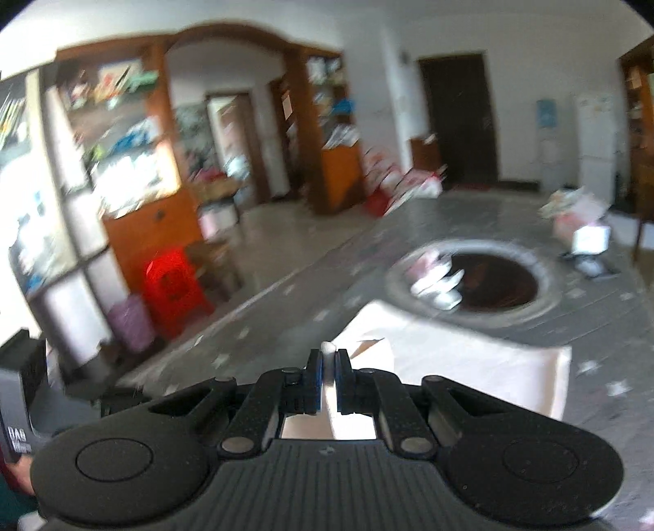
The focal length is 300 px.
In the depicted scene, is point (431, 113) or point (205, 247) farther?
point (431, 113)

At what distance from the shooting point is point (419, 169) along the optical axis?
3.71 metres

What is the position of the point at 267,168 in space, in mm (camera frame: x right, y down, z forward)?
(-985, -1908, 4784)

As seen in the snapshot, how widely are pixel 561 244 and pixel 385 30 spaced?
3.93 meters

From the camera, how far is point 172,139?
181.7 cm

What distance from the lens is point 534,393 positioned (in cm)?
23.6

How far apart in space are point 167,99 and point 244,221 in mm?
2646

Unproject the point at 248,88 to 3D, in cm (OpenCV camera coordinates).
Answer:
(-126.3, -314.9, 407.9)

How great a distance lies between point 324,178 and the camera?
3328 mm

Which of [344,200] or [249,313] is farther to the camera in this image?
[344,200]

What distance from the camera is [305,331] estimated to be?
16.88 inches

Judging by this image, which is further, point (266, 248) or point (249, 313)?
point (266, 248)

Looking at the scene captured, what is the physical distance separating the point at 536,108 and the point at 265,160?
4265 millimetres

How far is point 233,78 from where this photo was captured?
12.451 ft

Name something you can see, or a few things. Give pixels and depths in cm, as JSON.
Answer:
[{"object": "red stool", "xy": [173, 285], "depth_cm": 171.5}, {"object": "garment", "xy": [470, 359], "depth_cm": 30.3}]

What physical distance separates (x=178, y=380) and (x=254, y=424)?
1.224 feet

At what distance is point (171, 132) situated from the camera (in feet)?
5.90

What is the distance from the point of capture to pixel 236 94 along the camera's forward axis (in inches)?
160.08
